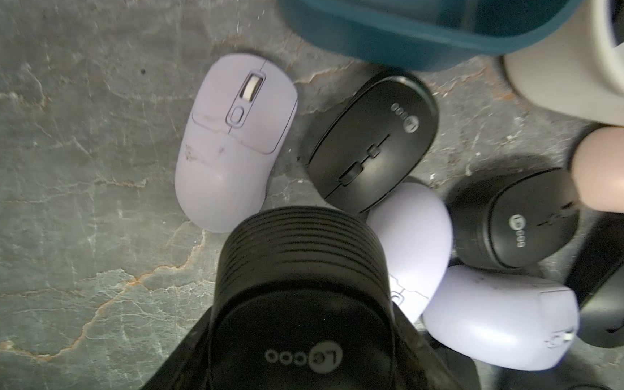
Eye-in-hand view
Q: How far into the scene is the lilac mouse at 233,139, counting from the camera, in centimeters?
A: 13.3
Q: Compared with pixel 434,346, is pixel 283,75 closer to the camera? Return a boolean.
A: True
Q: Pixel 353,92 to the lilac mouse at 233,139, how far, in centimeters?
A: 9.3
